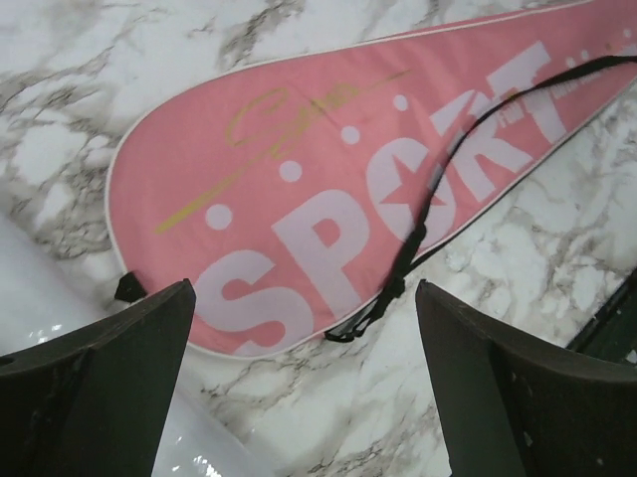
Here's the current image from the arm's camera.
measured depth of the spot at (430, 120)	37.8 cm.
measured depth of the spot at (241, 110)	32.8 cm.
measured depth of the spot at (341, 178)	34.4 cm.
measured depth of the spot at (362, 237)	34.4 cm.
